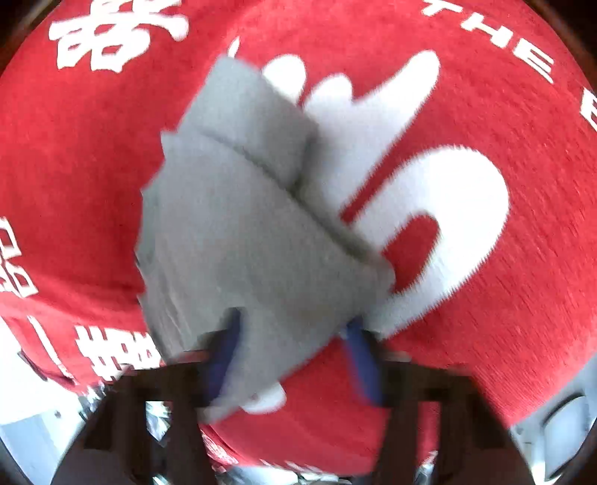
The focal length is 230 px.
The distance from the camera to the spot at pixel <426, 155> is 4.0 in.
The camera sees the spot at pixel <406, 200> at a depth of 4.5 in.
A string stretched from the spot at pixel <459, 218> to the spot at pixel <430, 112> would measure 2.4 in.
The 3D distance between the spot at pixel <200, 65> and the spot at pixel <406, 200> comes to 12.3 in.
Comparing the spot at pixel <193, 169> with the spot at pixel <459, 218>, the nearer to the camera is the spot at pixel <459, 218>.
